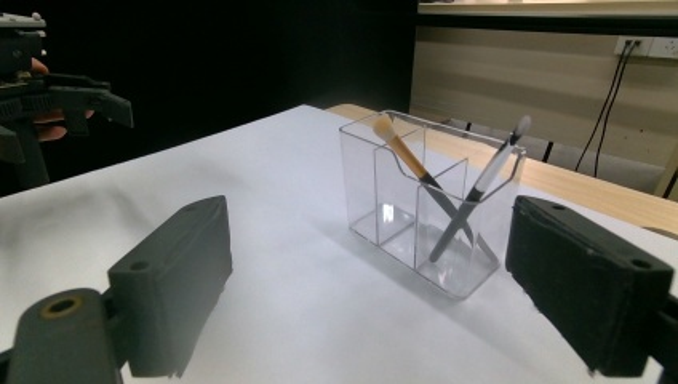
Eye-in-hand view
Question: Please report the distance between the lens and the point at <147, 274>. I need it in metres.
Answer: ~0.061m

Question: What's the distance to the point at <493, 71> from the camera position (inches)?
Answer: ~56.1in

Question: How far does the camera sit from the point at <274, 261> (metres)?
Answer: ~0.302m

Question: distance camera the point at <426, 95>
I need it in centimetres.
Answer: ~173.5cm

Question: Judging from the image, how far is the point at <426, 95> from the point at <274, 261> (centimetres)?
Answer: ~160.9cm

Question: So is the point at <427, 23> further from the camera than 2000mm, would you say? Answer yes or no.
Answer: no

